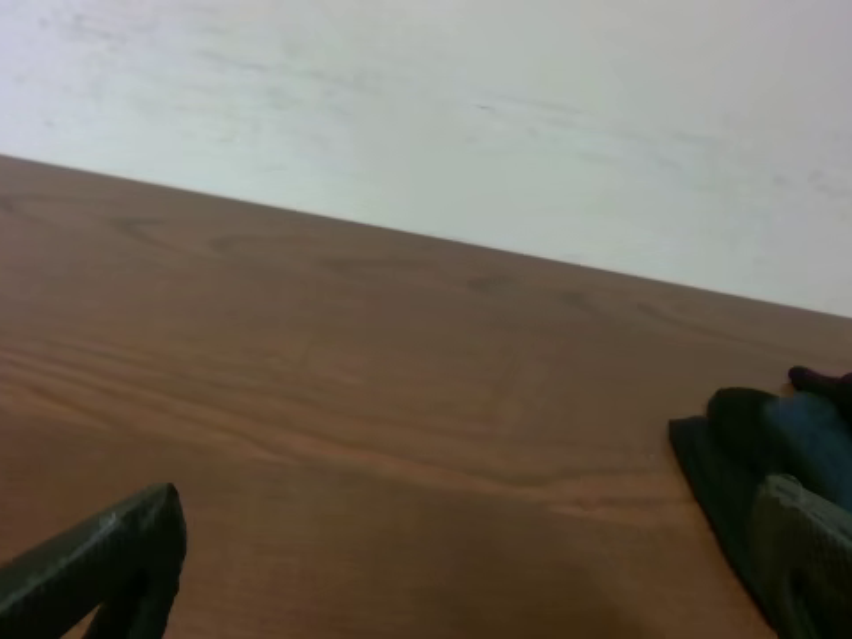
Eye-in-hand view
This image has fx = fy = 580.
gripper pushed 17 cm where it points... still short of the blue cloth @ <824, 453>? yes
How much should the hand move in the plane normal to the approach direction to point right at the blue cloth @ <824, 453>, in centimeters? 23.5 cm right, 16.4 cm down
